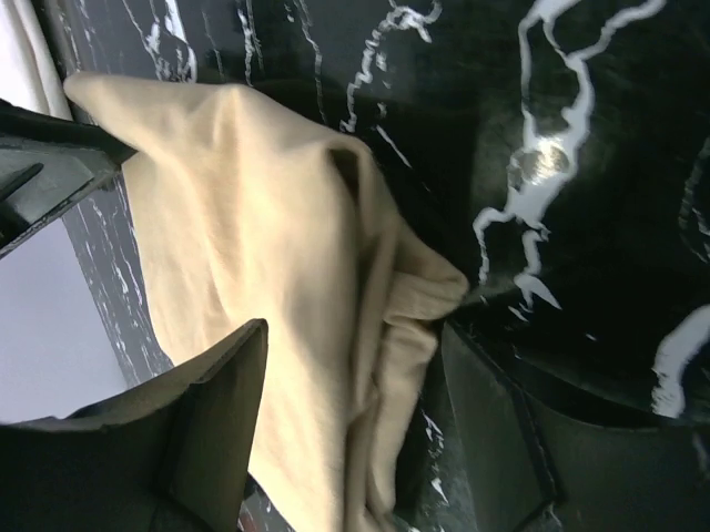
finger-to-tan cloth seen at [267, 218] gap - 5.1 centimetres
